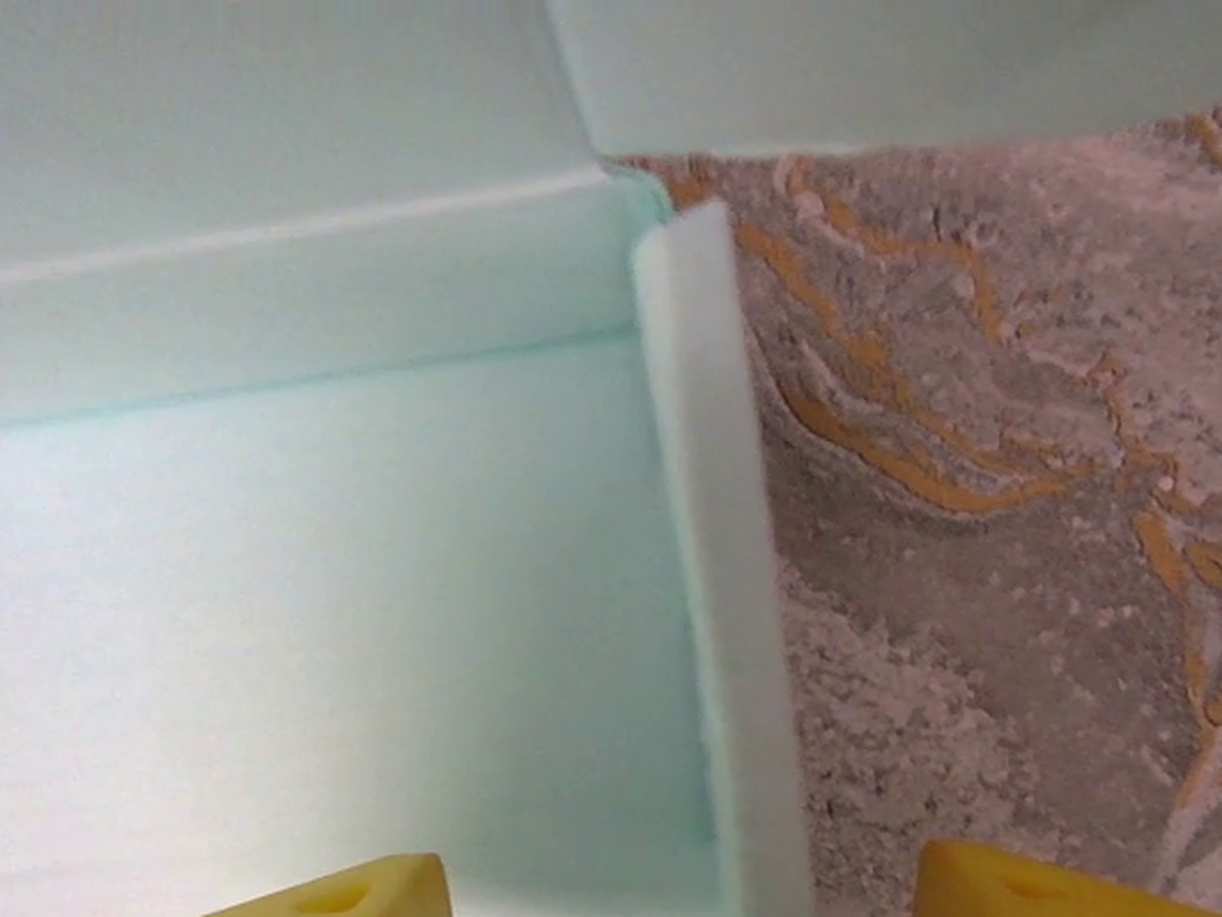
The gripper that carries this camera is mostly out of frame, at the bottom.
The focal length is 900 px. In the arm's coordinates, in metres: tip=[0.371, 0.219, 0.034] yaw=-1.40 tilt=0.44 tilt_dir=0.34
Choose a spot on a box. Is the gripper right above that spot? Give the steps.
Box: at (352, 515)
Where the gripper would land: (694, 838)
Error right in the picture ≈ -0.041 m
Error up in the picture ≈ 0.041 m
Picture right, in the arm's axes = (cos(yaw), sin(yaw)) = (cos(-1.40), sin(-1.40)) = (0.170, -0.985)
Picture up, in the arm's axes = (-sin(yaw), cos(yaw)) = (0.985, 0.170)
Move = error right * picture right + error up * picture up = -0.041 * (0.170, -0.985) + 0.041 * (0.985, 0.170) = (0.033, 0.047) m
Goal = tip + move = (0.371, 0.219) + (0.033, 0.047) = (0.404, 0.266) m
Distance to move = sqrt(0.033^2 + 0.047^2) = 0.057 m
Lined up (within 0.02 m)? 0.057 >= 0.02, so no
